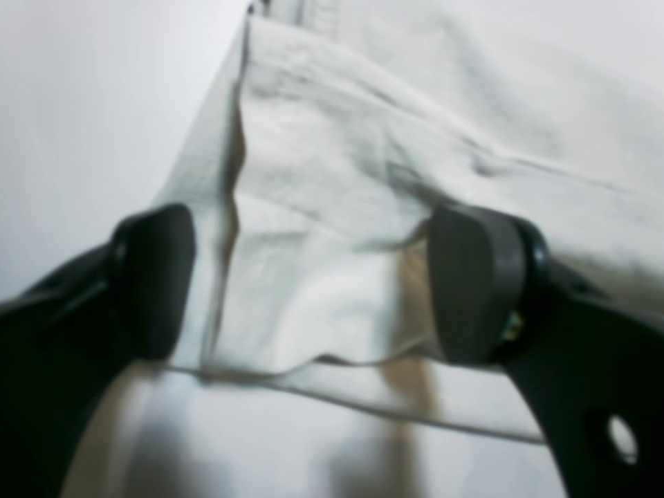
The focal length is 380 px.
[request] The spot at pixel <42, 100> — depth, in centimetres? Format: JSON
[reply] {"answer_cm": 10.1}
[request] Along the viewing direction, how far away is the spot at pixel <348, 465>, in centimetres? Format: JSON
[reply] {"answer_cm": 13.5}
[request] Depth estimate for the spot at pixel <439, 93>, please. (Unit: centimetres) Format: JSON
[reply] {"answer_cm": 11.7}
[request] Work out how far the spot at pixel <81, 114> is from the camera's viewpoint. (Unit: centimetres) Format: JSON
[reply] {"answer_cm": 10.4}
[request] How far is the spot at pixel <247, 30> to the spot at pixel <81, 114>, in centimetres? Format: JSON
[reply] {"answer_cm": 5.4}
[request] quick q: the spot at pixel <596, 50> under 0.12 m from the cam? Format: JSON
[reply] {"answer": false}
